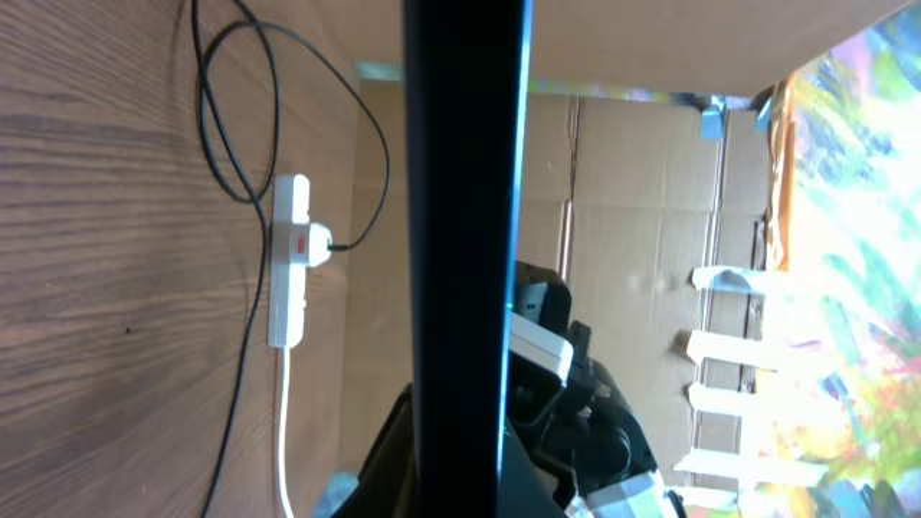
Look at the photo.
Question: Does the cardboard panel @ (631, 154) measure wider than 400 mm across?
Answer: nope

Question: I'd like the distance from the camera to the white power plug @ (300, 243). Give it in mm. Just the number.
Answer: 535

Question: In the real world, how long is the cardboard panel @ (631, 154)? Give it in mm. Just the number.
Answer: 288

